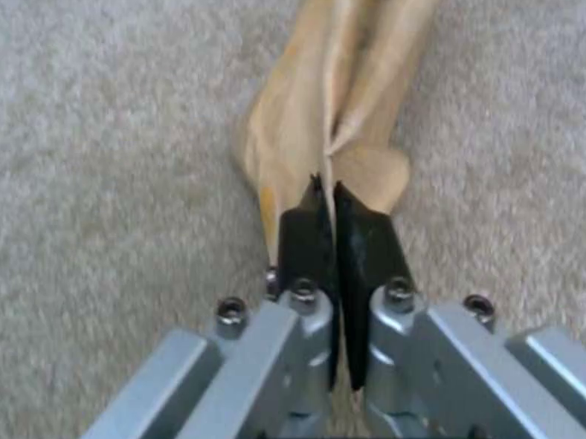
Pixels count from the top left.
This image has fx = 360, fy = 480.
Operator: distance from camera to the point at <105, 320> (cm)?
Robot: approx. 13.1 cm
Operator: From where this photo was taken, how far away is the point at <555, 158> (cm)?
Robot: approx. 18.8 cm
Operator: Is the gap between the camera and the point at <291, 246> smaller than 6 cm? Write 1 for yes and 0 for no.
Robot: 0
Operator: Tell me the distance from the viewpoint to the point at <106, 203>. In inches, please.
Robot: approx. 6.0 in
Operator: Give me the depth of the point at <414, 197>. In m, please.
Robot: approx. 0.169 m
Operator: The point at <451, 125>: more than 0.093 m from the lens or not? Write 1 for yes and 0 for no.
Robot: 1
